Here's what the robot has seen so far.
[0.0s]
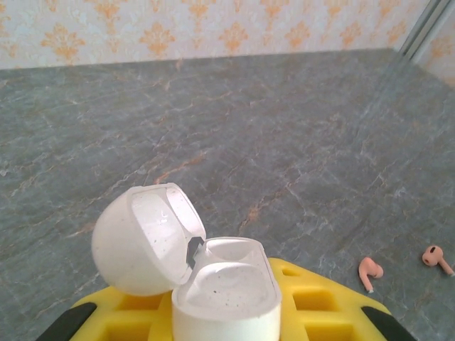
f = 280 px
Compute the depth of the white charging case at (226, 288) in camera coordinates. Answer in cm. ~5.9 centimeters
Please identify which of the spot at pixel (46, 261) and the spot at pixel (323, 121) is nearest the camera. the spot at pixel (46, 261)
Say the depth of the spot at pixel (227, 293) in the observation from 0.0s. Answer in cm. ~5.8 centimeters
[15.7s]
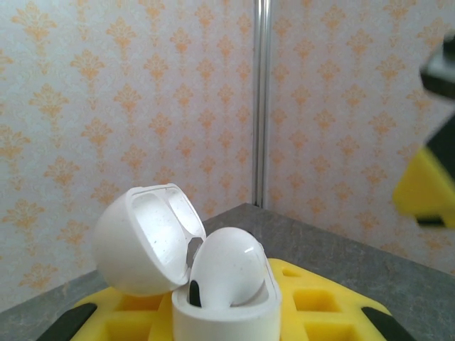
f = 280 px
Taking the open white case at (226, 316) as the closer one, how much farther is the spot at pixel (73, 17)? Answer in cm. ~42.5 centimeters
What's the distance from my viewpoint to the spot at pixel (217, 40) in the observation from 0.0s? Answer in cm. ~51.4 centimeters
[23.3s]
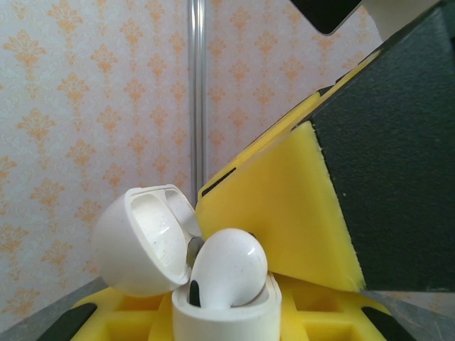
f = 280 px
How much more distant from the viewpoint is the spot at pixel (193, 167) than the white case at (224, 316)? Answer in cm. ~79.3 centimeters
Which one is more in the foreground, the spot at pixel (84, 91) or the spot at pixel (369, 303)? the spot at pixel (369, 303)
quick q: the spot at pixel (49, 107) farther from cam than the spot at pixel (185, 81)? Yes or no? no
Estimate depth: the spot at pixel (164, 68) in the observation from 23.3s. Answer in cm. ~70.1 centimeters
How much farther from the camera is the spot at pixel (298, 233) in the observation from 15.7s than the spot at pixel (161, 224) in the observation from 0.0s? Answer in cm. 65.5 centimeters
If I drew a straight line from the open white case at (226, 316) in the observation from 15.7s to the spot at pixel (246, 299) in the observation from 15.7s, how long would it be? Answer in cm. ~1.2 centimeters
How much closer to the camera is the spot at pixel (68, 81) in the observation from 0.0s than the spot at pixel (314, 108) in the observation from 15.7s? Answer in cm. 32.7 centimeters
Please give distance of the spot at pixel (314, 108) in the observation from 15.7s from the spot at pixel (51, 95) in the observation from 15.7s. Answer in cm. ~60.6 centimeters
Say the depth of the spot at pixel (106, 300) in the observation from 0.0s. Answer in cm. ~6.6 centimeters
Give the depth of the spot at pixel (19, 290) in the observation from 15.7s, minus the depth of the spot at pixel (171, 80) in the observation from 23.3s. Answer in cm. -23.6 centimeters
